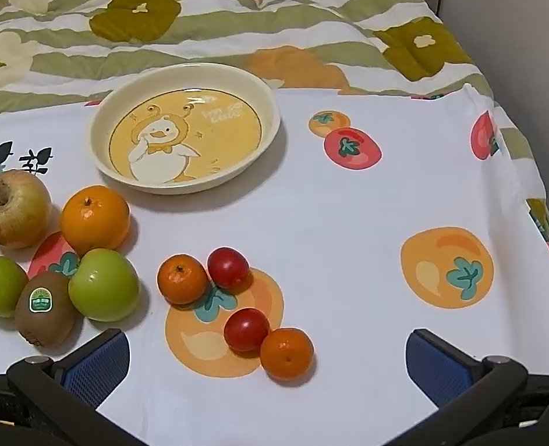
what is distance of pixel [161, 207] to the camera
Answer in cm.
=> Approx. 39.3 cm
I'd like the distance from the camera to pixel [205, 39]. Answer in cm.
=> Approx. 88.6 cm
Hey, which is nearer the camera, pixel [105, 430] or pixel [447, 45]?
=> Pixel [105, 430]
